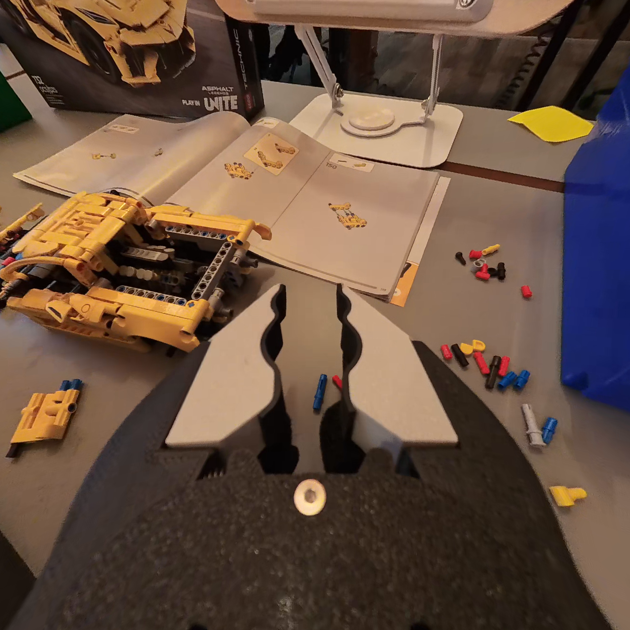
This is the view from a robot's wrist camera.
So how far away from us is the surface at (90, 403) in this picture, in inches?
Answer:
7.4 in
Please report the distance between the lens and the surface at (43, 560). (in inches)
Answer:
5.6 in
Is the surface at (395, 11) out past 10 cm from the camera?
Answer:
yes
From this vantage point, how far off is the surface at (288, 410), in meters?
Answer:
0.177 m
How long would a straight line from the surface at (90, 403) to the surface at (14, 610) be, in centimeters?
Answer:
10.1 cm
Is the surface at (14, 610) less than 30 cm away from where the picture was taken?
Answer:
yes
